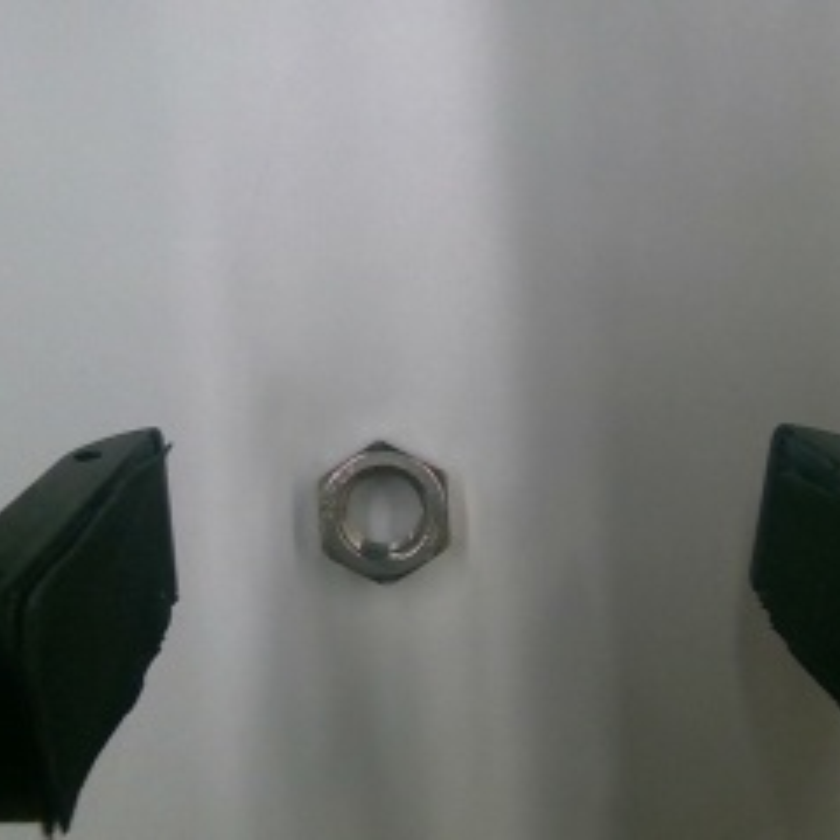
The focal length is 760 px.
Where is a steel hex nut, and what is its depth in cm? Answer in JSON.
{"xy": [383, 561], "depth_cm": 12.9}
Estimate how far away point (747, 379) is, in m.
0.132
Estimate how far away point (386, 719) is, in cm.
13.5
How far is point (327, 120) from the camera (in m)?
0.132
